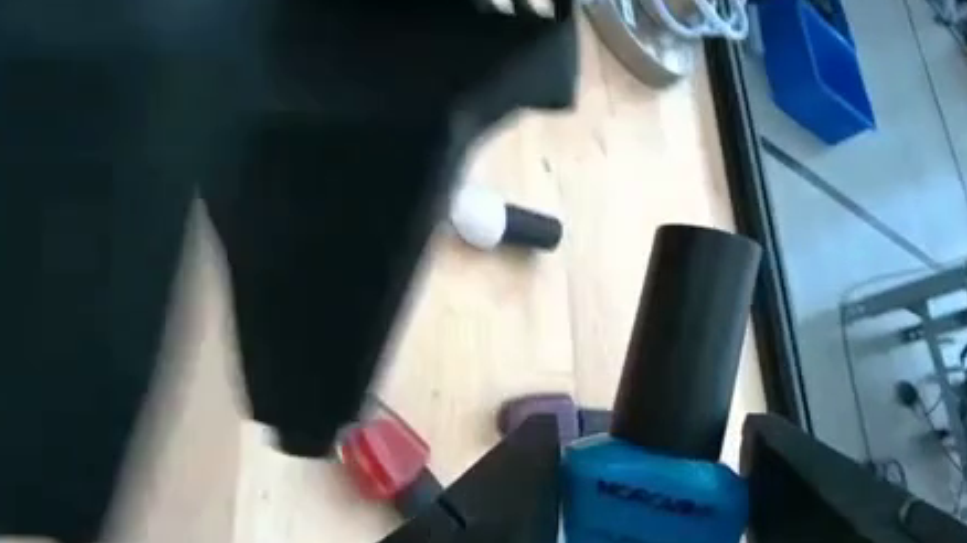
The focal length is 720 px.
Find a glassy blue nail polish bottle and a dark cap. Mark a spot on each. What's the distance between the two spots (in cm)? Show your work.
Glassy blue nail polish bottle: at (652, 493), depth ≈ 8.9 cm
Dark cap: at (696, 292), depth ≈ 9.4 cm
Gap across the image ≈ 2.6 cm
Depth gap = 9.4 - 8.9 = 0.5 cm
Distance = √(gap across the image² + depth gap²) = √(2.6² + 0.5²) = 2.6 cm
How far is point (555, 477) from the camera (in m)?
0.089
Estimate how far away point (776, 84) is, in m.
2.785
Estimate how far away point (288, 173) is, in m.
0.096
